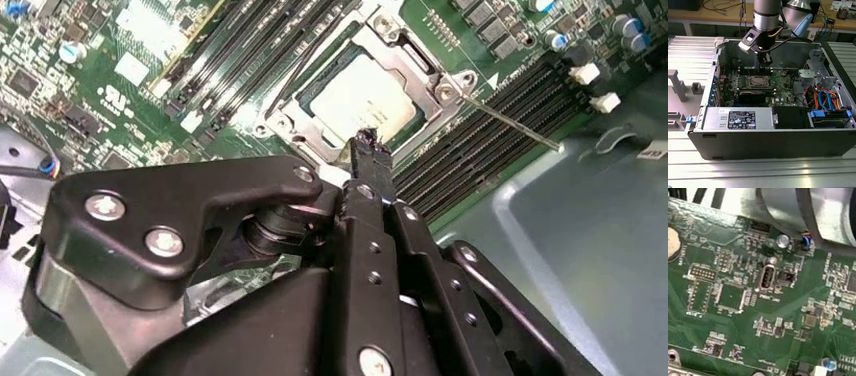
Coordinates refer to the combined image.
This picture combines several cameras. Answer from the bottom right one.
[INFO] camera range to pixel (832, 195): 10.3 inches.
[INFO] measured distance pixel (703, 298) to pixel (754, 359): 1.9 inches.
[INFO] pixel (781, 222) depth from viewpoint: 9.9 inches.
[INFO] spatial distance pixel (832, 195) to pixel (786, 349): 4.3 inches.
